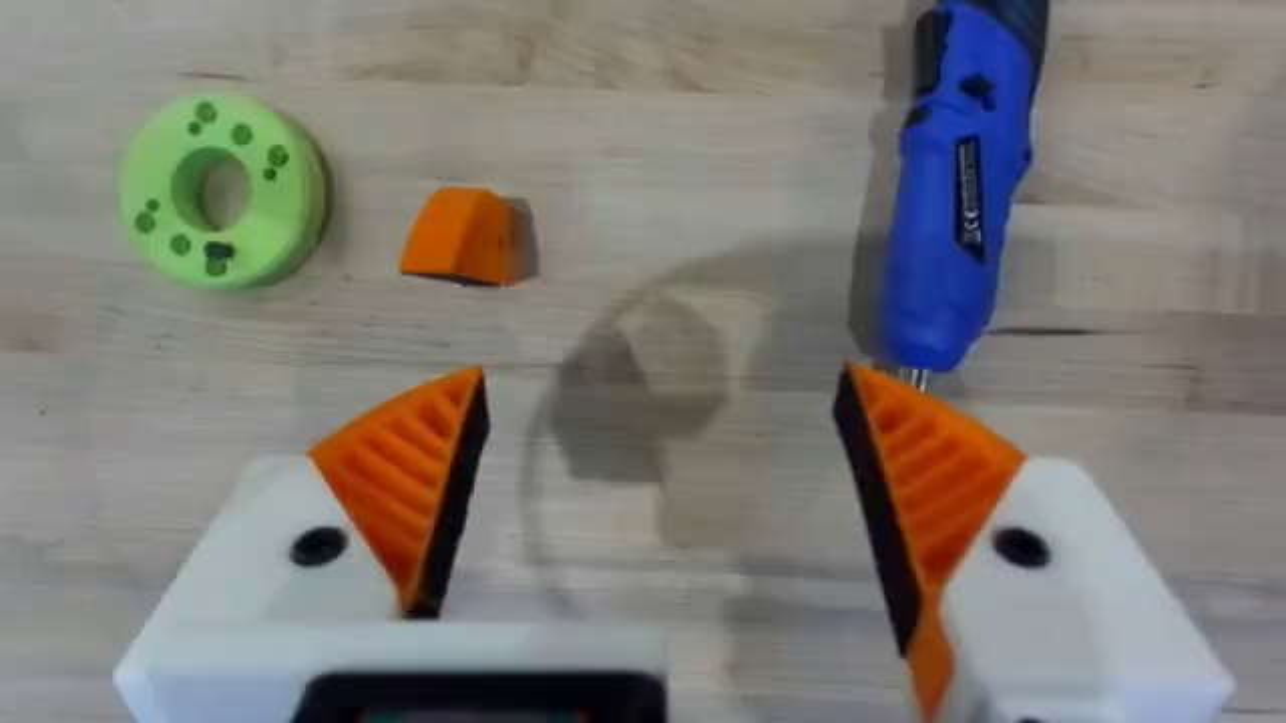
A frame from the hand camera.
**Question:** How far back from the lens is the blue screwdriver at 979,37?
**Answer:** 30.0 cm

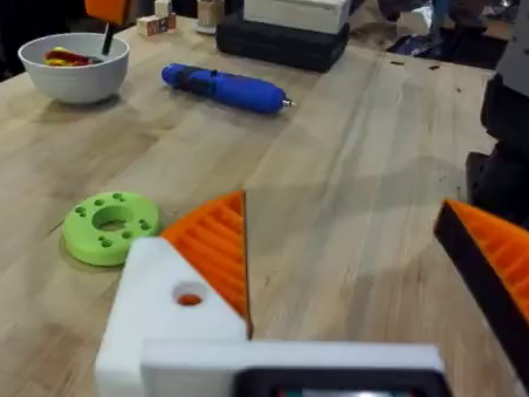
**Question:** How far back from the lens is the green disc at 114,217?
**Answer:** 41.9 cm

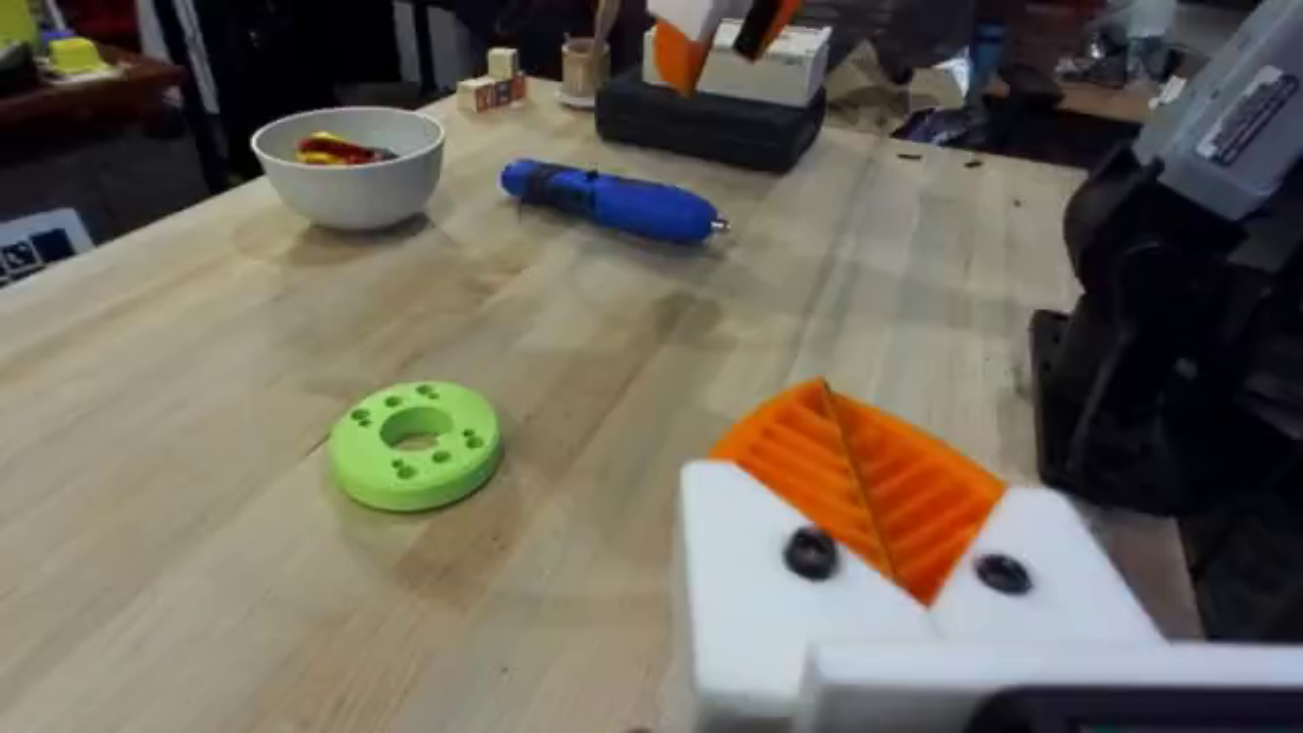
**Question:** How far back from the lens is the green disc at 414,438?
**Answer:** 41.9 cm

